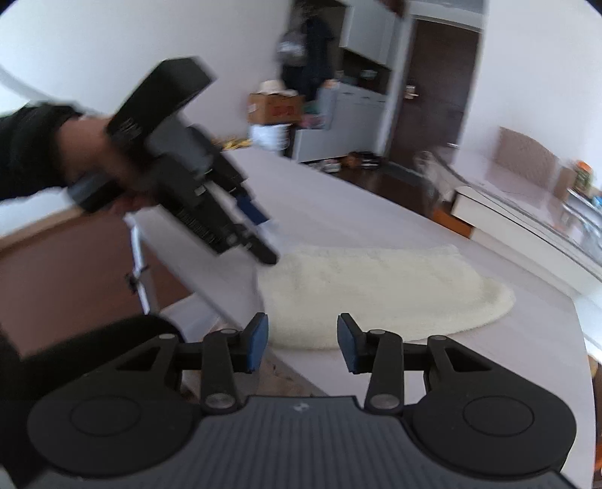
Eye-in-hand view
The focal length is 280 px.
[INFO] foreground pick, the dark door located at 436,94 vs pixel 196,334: Pixel 196,334.
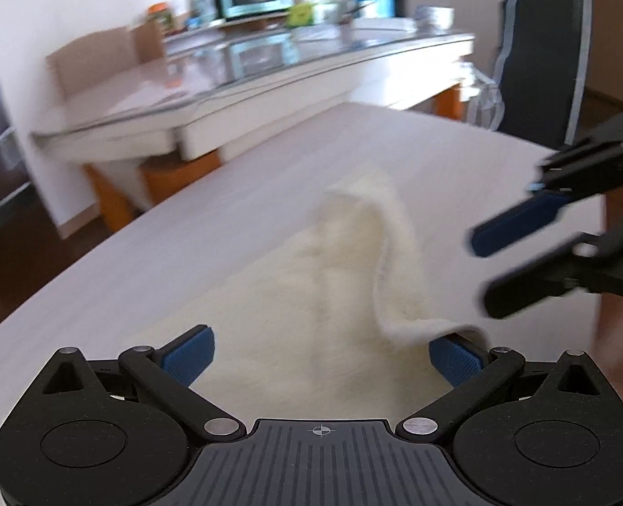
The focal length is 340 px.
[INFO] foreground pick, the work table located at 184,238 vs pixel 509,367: Pixel 509,367.
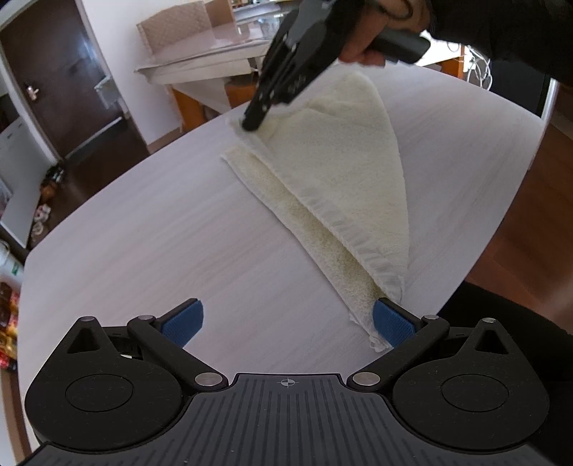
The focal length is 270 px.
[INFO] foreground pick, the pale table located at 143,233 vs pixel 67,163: The pale table located at 143,233.
